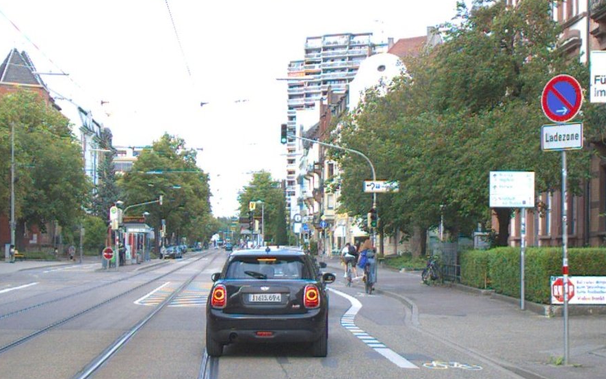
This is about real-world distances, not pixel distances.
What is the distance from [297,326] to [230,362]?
1033 millimetres

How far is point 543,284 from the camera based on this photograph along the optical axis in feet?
77.5

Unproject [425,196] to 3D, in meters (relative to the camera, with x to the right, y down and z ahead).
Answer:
(3.92, 0.24, 35.70)

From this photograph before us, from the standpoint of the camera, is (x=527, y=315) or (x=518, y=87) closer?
(x=527, y=315)

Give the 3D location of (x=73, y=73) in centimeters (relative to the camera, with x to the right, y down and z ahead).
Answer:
(-1019, -490, 4884)

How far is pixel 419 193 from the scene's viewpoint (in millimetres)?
35284

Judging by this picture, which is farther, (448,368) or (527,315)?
(527,315)

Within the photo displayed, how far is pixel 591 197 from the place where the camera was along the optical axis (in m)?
38.4

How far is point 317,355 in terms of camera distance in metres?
15.3

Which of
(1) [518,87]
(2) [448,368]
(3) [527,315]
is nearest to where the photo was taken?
(2) [448,368]

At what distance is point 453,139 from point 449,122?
2.55 ft

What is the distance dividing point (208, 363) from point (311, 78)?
35.1 metres

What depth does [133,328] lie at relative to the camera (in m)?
20.6

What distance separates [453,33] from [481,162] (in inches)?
207

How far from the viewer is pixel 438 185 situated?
3350 centimetres

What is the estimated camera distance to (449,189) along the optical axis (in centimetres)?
3314

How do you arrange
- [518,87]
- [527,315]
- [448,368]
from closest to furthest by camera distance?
[448,368] < [527,315] < [518,87]

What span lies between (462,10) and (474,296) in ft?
32.7

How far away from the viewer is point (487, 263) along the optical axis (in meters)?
31.5

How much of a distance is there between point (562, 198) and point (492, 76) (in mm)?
8987

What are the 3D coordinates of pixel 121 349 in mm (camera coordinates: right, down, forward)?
(-2733, 2284, 16436)

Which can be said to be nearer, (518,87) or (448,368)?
(448,368)

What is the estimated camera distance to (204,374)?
43.0 feet
